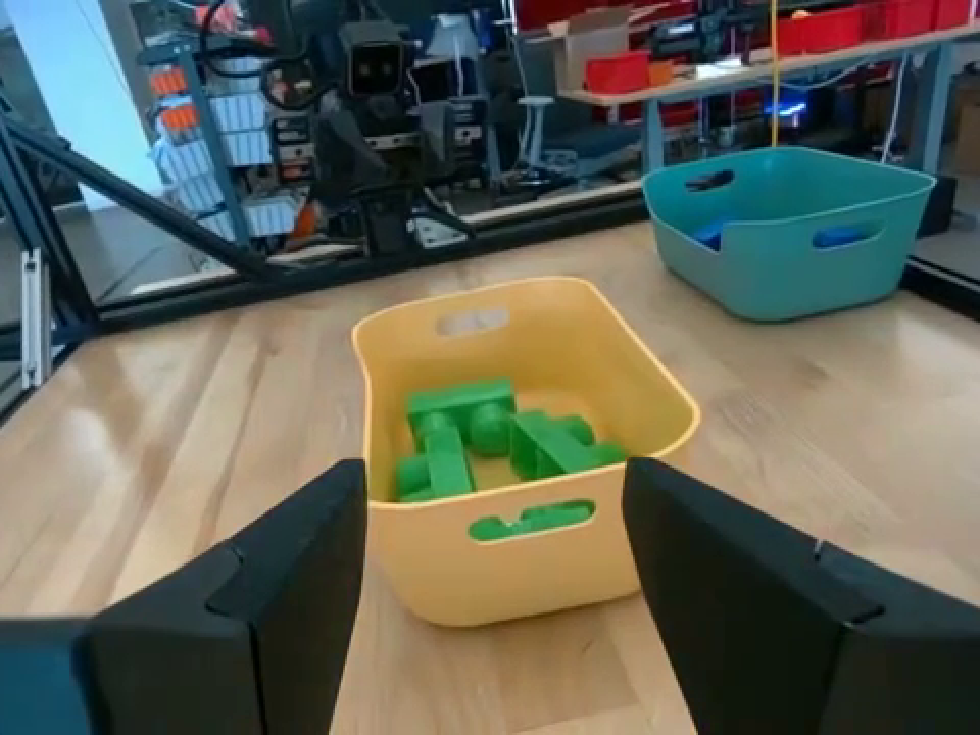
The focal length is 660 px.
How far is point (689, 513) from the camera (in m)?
0.083
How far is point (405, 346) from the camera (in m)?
0.397
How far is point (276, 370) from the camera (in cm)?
54.1
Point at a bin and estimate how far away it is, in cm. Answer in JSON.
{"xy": [748, 194], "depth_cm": 57.9}
